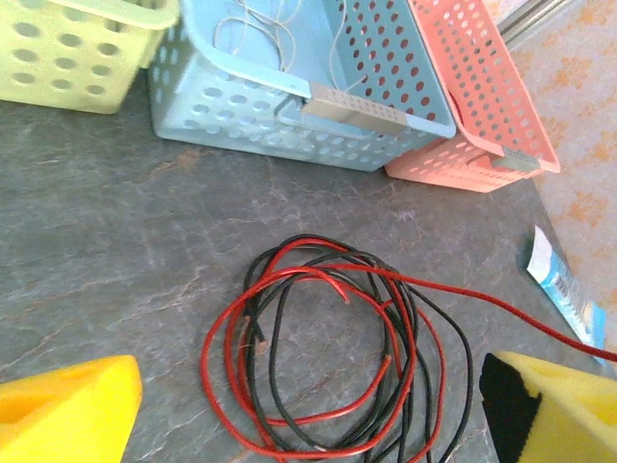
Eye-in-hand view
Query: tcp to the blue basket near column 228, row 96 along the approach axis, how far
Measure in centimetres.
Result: 13.9
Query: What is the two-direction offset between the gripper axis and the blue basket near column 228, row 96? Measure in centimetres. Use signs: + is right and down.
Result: [-4.3, -5.0]
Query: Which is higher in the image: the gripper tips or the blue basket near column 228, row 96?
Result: the blue basket near column 228, row 96
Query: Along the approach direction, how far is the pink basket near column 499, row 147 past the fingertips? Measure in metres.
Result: 0.251
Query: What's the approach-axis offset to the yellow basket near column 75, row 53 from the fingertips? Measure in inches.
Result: 4.4
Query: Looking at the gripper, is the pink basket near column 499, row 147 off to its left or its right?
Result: right
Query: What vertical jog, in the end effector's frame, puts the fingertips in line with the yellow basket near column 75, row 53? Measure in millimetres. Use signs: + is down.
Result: -71
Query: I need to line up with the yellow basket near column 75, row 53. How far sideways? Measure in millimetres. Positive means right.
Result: -103
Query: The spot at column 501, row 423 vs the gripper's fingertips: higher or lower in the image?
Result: lower
